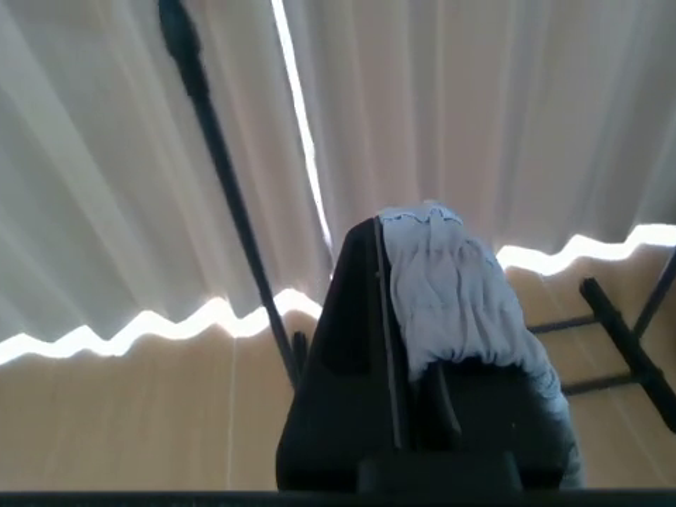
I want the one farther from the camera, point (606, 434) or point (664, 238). point (664, 238)
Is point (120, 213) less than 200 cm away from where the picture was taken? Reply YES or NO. YES
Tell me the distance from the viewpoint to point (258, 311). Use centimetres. 116 cm
